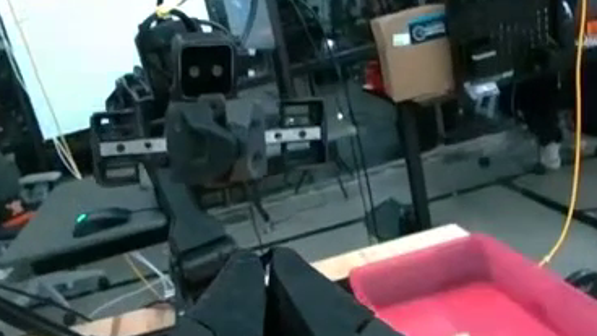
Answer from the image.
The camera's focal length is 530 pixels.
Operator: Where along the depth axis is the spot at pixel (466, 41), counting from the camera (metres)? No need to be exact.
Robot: approximately 2.22 m
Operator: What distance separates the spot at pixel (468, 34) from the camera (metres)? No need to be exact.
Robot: approximately 2.21 m
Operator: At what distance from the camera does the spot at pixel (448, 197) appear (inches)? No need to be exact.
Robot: approximately 128 in
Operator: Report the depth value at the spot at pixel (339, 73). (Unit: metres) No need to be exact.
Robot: approximately 3.60 m
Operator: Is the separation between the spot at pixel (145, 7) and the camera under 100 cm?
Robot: no
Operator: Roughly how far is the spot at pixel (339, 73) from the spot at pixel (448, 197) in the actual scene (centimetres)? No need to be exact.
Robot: approximately 106 cm
